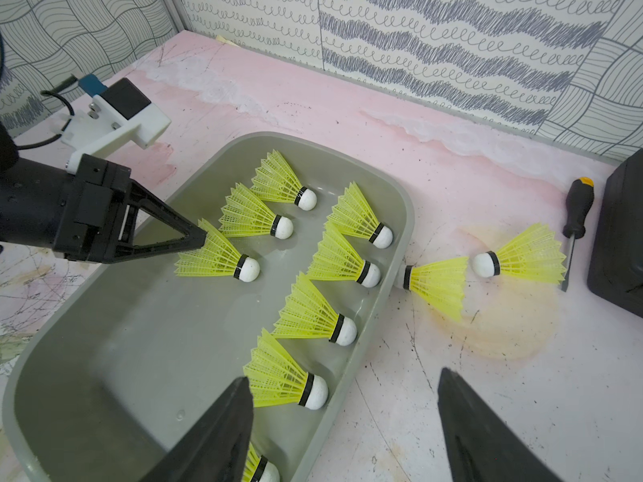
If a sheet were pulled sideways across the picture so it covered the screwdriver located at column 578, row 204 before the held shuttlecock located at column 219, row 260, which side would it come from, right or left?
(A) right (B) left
(A) right
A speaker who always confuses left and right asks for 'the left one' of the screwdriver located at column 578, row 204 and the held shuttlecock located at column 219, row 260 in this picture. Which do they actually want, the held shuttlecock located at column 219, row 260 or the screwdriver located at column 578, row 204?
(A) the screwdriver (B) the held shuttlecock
(A) the screwdriver
